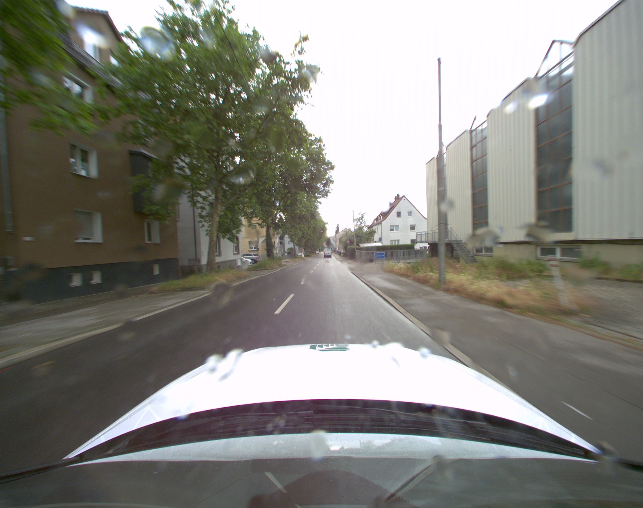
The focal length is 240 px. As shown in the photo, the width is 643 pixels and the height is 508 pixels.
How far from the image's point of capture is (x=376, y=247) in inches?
1612

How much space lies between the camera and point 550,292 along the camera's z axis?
551 centimetres

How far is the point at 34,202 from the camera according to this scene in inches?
372

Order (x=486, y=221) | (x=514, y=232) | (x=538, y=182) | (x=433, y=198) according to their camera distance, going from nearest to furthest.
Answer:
(x=538, y=182)
(x=514, y=232)
(x=486, y=221)
(x=433, y=198)

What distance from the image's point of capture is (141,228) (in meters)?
14.9

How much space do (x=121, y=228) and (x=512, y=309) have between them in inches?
700

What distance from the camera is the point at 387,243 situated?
47.7 meters

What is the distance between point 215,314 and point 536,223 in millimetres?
16508

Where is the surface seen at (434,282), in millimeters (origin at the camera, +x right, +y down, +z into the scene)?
(4189, 1164, 9330)

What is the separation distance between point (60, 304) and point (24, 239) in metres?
2.68

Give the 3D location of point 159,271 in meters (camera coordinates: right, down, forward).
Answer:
(-11.38, 1.32, 16.48)

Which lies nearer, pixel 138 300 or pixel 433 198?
pixel 138 300

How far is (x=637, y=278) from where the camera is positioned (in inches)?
335

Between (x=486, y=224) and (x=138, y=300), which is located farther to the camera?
(x=486, y=224)

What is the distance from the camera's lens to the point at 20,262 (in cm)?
907

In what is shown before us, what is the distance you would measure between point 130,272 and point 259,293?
32.3ft

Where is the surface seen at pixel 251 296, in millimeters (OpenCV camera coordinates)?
(-2731, 1592, 8874)

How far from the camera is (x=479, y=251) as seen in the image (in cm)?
1884

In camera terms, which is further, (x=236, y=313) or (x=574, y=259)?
(x=574, y=259)

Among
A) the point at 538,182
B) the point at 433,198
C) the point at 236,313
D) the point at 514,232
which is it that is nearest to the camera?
the point at 236,313

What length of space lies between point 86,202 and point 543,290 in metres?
17.7

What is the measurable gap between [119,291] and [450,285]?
51.7ft

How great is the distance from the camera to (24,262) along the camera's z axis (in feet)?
29.9
